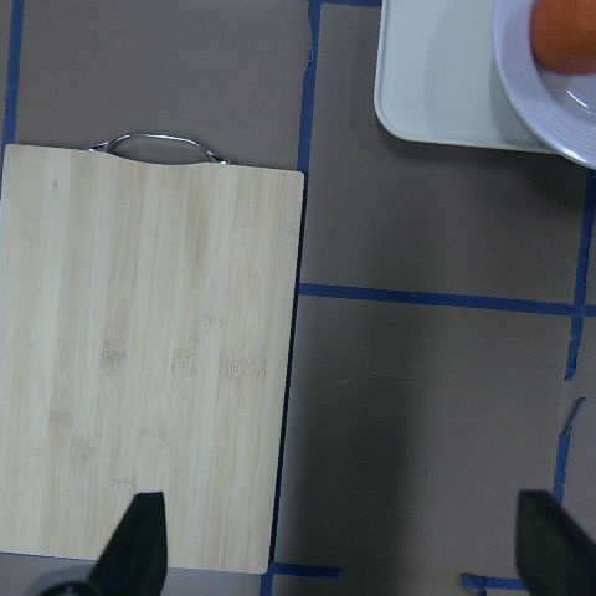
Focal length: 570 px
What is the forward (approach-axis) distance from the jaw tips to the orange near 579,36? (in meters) Roughly 0.270 m.
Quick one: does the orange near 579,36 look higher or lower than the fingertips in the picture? In the picture, the orange near 579,36 appears higher than the fingertips.
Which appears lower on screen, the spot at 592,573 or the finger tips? The spot at 592,573 is lower in the picture.
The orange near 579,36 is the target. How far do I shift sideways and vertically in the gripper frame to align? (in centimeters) Shift 19.2 cm to the right and 21.8 cm up.
